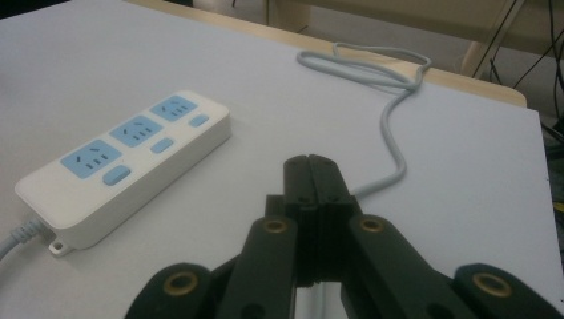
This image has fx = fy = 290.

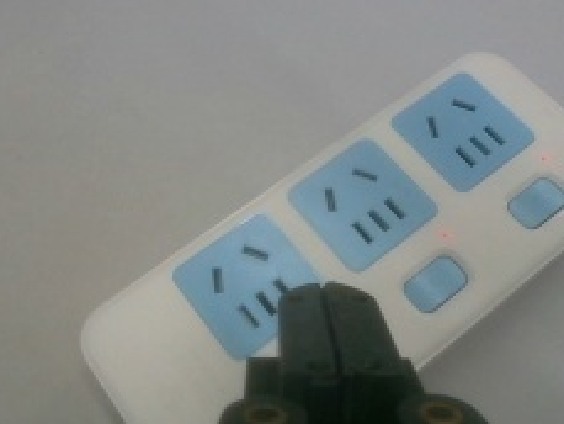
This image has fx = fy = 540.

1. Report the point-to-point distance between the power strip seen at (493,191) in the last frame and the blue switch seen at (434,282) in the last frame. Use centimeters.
3.6 cm
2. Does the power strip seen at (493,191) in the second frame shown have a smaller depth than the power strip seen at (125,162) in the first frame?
yep
